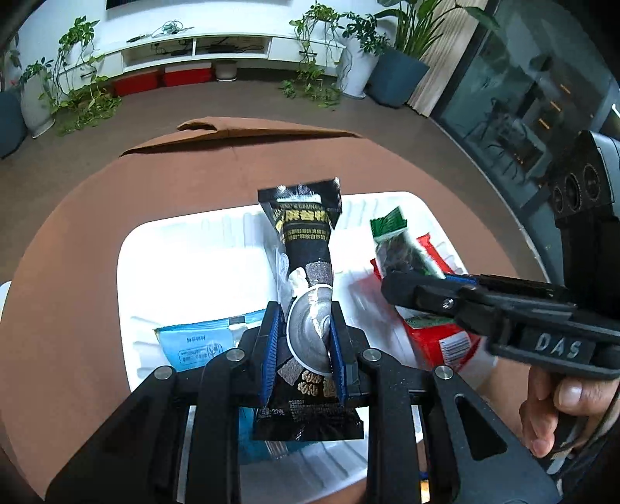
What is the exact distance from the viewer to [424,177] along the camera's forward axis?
34.0cm

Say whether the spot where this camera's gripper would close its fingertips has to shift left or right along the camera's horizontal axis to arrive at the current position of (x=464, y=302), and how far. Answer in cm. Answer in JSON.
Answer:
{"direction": "right", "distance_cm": 7.6}

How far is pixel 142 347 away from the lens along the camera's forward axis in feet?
0.39

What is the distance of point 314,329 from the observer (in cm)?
9.8

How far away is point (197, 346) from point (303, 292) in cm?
8.0

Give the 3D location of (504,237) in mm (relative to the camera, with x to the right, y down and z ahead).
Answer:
(1482, -74, 1277)

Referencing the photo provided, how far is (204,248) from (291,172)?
14.0 centimetres

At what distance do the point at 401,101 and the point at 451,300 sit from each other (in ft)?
7.14

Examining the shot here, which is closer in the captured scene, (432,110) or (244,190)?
(244,190)

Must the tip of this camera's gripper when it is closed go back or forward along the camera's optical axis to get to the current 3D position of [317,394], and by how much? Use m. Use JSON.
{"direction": "back", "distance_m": 0.042}

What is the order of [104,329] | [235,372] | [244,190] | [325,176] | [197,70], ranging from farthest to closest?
[197,70] > [325,176] > [244,190] > [104,329] > [235,372]

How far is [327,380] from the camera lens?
3.65 inches

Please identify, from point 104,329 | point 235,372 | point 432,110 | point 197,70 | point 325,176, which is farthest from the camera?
point 432,110

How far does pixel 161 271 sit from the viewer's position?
0.536ft

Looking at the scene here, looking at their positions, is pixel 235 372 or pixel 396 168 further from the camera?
pixel 396 168

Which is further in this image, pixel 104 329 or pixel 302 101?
pixel 302 101

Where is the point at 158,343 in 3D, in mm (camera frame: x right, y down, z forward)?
(-96, 64, 129)

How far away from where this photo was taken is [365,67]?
54.06 inches

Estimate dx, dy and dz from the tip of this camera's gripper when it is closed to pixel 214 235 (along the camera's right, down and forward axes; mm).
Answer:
(-71, -45, 53)

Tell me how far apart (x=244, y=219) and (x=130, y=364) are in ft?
0.46

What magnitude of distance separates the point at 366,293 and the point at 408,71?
6.473 ft

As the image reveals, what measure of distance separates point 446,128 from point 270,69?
5.859 feet

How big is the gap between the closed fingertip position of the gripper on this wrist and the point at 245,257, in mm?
84

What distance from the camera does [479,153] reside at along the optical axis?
1753 mm

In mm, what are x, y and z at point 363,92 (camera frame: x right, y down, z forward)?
(509, -1286, 1630)

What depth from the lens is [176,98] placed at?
110.5 centimetres

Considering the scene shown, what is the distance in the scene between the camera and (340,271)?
21.1cm
